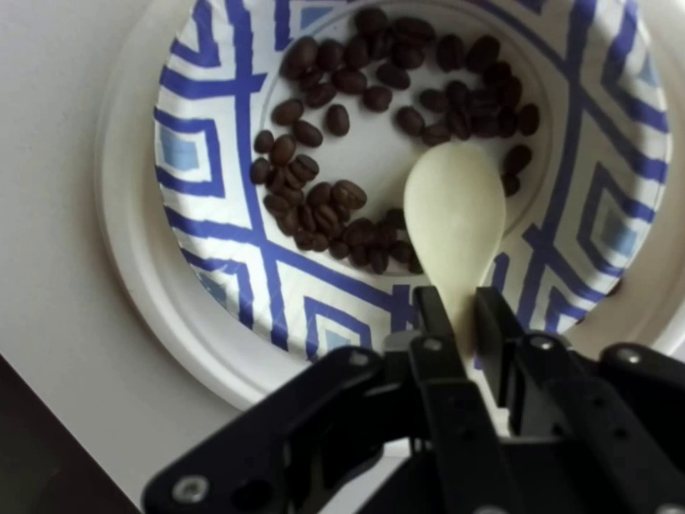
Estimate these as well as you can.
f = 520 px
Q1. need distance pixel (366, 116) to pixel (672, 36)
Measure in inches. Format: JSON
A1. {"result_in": 3.8}

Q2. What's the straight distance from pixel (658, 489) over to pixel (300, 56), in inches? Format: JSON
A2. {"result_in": 5.8}

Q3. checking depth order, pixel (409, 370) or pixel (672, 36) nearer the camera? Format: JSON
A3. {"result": "pixel (409, 370)"}

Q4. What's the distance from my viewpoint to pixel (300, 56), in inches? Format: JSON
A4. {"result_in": 6.6}

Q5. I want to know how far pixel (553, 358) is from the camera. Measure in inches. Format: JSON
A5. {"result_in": 4.7}

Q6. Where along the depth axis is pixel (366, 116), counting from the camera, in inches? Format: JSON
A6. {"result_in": 7.1}

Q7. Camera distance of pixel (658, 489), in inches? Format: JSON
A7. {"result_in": 2.8}

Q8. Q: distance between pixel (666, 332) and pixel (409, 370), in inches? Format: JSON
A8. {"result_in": 4.8}

